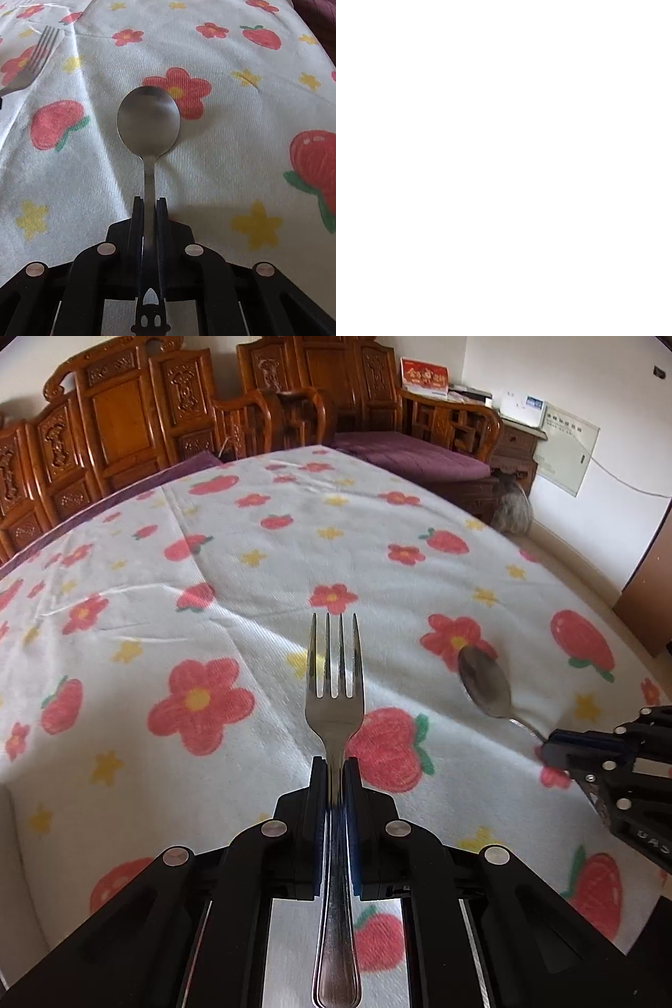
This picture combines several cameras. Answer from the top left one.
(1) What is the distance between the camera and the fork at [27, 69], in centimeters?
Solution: 19.6cm or so.
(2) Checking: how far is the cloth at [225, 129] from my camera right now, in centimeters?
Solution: 16.0cm from the camera.
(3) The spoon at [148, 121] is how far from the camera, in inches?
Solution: The spoon at [148, 121] sits about 5.6in away.
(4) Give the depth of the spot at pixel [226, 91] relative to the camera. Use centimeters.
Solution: 17.6cm from the camera.
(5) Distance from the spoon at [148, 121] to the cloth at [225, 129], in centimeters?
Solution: I'd say 5.6cm.
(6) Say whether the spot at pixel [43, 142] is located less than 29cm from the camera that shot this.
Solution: Yes
